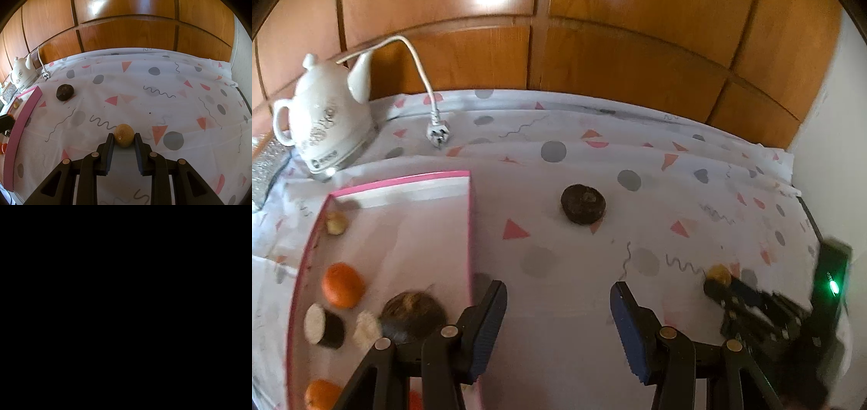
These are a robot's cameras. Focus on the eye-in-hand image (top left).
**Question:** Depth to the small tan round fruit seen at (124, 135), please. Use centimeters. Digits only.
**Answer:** 10.8

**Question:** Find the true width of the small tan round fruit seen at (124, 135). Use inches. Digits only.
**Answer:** 1.0

